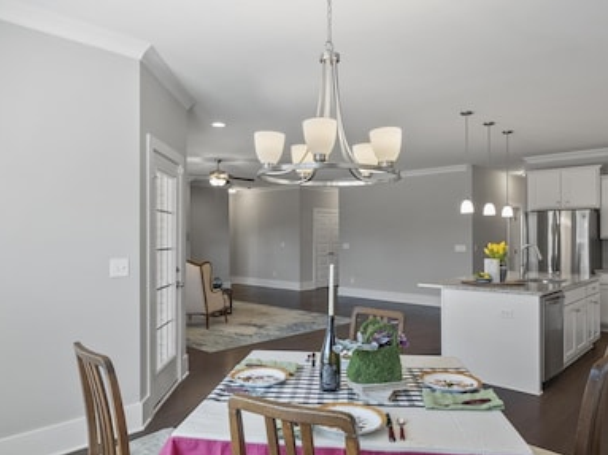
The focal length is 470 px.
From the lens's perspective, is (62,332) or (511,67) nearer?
(62,332)

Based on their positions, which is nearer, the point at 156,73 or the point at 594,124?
the point at 156,73

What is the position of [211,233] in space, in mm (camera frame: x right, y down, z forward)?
(-2191, 160, 11144)

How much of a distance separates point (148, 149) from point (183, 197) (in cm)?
88

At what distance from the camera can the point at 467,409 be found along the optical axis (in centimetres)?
164

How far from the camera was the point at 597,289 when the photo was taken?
5.35m

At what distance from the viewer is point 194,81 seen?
3863 millimetres

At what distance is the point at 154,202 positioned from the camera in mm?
3411

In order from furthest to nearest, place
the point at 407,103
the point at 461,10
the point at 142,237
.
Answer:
the point at 407,103 > the point at 142,237 > the point at 461,10

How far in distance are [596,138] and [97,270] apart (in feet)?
19.8

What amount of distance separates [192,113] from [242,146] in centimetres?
181

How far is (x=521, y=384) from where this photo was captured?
3963 millimetres

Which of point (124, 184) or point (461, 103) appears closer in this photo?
point (124, 184)

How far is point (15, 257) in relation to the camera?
2.67 metres

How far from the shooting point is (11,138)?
106 inches

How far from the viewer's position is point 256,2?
259 cm

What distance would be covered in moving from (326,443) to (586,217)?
6.19m

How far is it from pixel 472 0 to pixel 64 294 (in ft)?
9.52

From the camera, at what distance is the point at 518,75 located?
3.72m

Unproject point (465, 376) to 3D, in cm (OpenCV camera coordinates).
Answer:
(70, 64, 198)

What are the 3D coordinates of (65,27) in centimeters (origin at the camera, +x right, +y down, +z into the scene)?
(-143, -120, 284)

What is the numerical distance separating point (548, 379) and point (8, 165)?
14.8 feet

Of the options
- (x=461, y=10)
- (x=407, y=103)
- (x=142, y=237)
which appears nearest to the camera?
(x=461, y=10)
